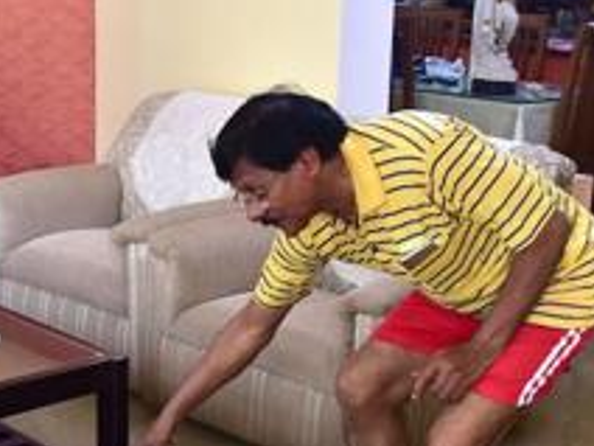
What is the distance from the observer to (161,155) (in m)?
3.97

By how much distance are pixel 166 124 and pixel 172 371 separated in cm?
115

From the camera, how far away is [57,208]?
3843mm

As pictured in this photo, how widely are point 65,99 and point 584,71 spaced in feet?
7.20

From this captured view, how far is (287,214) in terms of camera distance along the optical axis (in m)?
2.04

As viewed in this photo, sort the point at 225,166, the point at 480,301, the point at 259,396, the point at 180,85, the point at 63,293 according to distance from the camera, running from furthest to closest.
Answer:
the point at 180,85 > the point at 63,293 > the point at 259,396 > the point at 480,301 > the point at 225,166

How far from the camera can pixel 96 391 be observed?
2.58 m

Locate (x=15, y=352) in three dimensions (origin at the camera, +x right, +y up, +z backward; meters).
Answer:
(-0.66, -0.30, -2.70)

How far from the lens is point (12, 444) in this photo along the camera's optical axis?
2.95 m

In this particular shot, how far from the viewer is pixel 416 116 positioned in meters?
2.22

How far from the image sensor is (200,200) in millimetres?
3758

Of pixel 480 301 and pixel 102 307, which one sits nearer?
pixel 480 301

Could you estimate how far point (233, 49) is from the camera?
423 cm

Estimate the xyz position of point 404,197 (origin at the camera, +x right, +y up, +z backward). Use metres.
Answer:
(0.19, 0.04, -2.08)

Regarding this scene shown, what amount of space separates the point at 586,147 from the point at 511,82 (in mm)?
450

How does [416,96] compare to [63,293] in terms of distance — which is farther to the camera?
[416,96]

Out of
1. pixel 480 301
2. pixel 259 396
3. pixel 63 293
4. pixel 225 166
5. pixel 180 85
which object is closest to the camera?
pixel 225 166

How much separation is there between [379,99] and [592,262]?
187cm

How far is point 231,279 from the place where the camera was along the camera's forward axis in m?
3.25

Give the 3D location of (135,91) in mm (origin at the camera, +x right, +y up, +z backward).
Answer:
(-652, 530, -4661)

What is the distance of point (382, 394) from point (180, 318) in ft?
2.80

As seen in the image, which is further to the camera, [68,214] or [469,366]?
[68,214]

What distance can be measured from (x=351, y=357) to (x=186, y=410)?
48 cm
